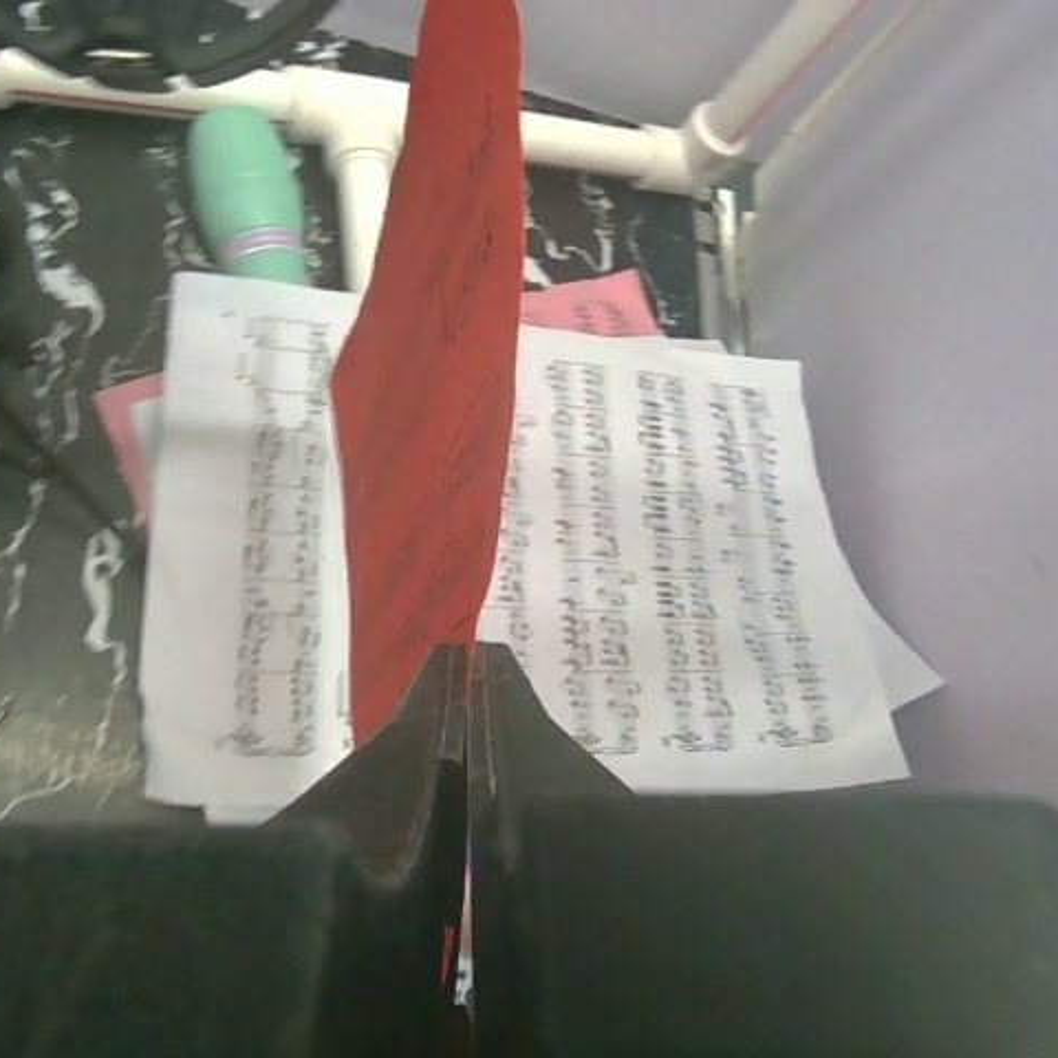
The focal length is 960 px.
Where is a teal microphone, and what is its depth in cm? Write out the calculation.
Pixel: (243, 186)
Opposite edges: (192, 203), (301, 192)
Size in the image = √((301 - 192)² + (203 - 192)²) = 110 px
Real size ≈ 4.7 cm
Distance = focal length · real size / size in the image = 960 · 4.7 / 110 = 41.0 cm
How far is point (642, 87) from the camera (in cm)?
51.6
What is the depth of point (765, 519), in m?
0.45
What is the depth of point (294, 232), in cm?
40.9
